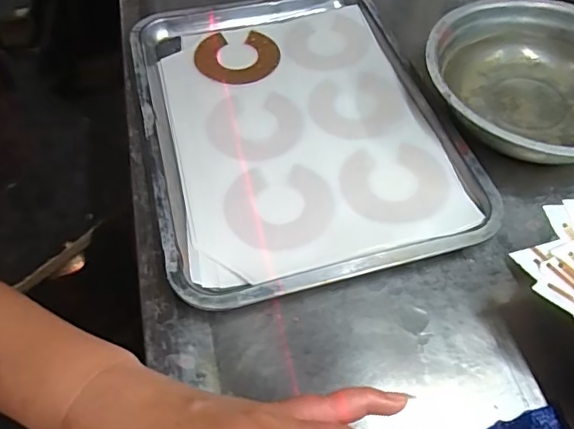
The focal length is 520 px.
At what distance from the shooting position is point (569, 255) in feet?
1.071

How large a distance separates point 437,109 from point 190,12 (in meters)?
0.281

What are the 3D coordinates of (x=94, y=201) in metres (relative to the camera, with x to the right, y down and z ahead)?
(-0.222, -0.015, 0.613)

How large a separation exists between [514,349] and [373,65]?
290 mm

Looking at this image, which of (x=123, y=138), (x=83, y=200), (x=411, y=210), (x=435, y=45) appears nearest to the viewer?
(x=411, y=210)

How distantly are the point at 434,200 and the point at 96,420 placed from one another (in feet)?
0.948

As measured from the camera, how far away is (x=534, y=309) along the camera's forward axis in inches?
14.15

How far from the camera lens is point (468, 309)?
0.368 meters

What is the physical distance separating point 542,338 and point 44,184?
578 millimetres

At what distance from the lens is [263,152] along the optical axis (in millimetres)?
452

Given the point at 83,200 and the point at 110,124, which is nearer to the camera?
the point at 83,200

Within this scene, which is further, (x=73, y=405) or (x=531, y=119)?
(x=531, y=119)

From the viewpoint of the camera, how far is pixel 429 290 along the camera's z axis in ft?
1.232

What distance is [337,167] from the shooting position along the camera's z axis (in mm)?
440

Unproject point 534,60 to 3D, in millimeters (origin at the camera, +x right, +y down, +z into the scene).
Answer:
(240, -149, 493)

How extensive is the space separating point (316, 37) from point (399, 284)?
289 mm

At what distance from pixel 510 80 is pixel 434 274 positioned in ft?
0.743

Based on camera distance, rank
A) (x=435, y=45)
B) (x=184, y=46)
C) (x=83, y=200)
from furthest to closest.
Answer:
(x=83, y=200)
(x=184, y=46)
(x=435, y=45)

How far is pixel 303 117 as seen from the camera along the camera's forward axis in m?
0.473

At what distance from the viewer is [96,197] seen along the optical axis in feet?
2.032

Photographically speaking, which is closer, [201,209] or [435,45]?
[201,209]

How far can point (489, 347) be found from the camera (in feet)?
1.158

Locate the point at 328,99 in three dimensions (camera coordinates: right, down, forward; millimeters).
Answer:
(39, -108, 487)
